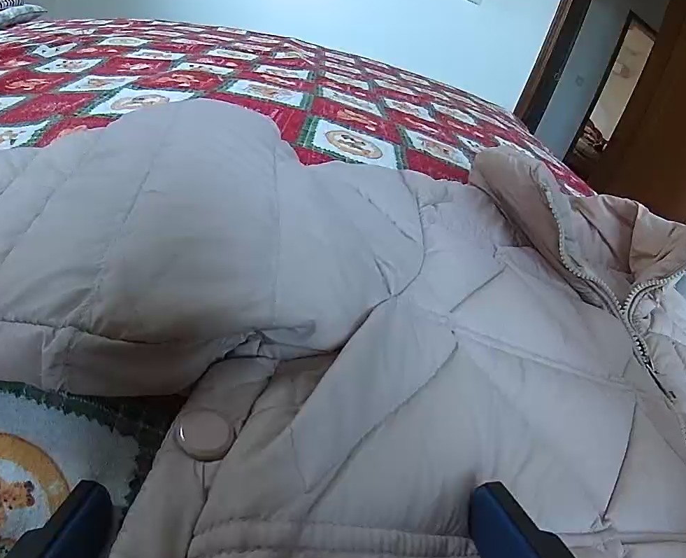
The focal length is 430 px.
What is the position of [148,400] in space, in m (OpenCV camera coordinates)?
(-0.059, 0.036, 0.119)

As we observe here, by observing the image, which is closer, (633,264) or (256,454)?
(256,454)

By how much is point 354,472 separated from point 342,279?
0.200 ft

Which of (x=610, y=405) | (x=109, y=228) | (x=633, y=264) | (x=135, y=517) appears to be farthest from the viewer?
(x=633, y=264)

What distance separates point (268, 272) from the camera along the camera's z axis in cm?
12.2

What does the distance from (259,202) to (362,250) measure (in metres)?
0.040

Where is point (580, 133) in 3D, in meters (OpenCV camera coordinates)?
(2.333, -1.511, 3.611)

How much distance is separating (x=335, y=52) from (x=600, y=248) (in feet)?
3.005

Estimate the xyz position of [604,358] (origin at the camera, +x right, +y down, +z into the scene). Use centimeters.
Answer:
(13.4, 3.3, 18.7)

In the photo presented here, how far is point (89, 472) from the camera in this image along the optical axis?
9.3 cm

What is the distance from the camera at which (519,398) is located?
136 mm

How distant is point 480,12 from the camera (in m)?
1.709

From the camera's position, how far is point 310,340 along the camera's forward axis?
0.118m

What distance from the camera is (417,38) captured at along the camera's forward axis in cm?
179.6

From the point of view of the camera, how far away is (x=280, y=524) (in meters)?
0.078

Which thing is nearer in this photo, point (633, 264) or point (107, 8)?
point (633, 264)

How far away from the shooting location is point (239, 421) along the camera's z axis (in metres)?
0.099

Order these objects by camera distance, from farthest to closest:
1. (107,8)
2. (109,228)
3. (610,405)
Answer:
1. (107,8)
2. (610,405)
3. (109,228)

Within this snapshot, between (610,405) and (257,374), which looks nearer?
(257,374)

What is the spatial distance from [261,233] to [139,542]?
93mm

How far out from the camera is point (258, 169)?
0.158 m

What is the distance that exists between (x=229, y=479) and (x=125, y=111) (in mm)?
326

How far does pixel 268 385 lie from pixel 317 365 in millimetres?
15
